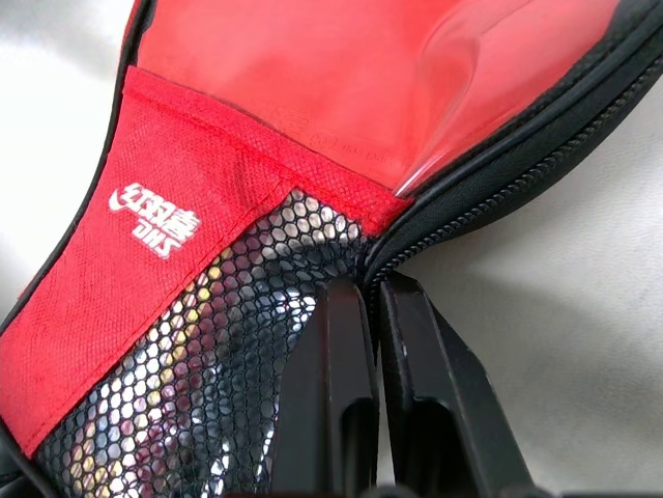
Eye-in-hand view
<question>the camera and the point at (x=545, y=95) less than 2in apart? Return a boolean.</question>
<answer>false</answer>
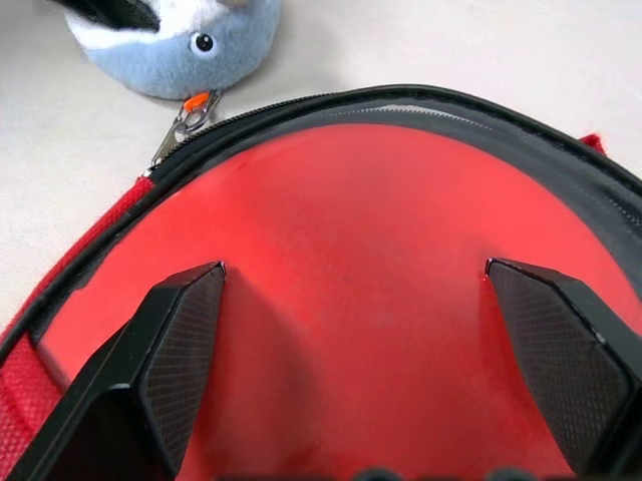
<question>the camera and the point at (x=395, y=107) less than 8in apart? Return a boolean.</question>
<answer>true</answer>
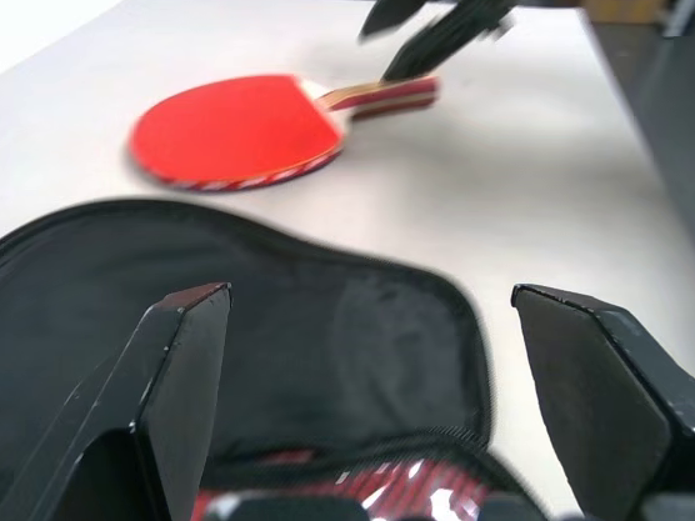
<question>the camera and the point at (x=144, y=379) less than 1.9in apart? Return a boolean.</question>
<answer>false</answer>
